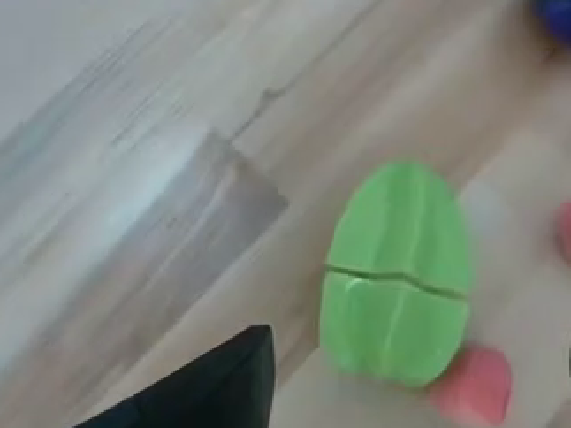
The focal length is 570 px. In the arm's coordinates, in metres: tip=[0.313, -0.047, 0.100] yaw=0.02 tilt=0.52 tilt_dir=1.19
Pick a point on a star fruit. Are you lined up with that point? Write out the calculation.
Star fruit: at (398, 275)
Spot straight below the gripper: (347, 337)
Offset right in the image ~ 0.014 m
Offset up in the image ~ 0.020 m
Image right, in the arm's axes = (cos(yaw), sin(yaw)) = (cos(0.02), sin(0.02)) = (1.000, 0.020)
Image up, in the arm's axes = (-sin(yaw), cos(yaw)) = (-0.020, 1.000)
Move = offset right * image right + offset up * image up = 0.014 * (1.000, 0.020) + 0.020 * (-0.020, 1.000) = (0.014, 0.020) m
New position = tip + move = (0.313, -0.047) + (0.014, 0.020) = (0.327, -0.027) m
Distance to move = sqrt(0.014**2 + 0.020**2) = 0.024 m
Lined up (within 0.02 m)? 0.024 >= 0.02, so no
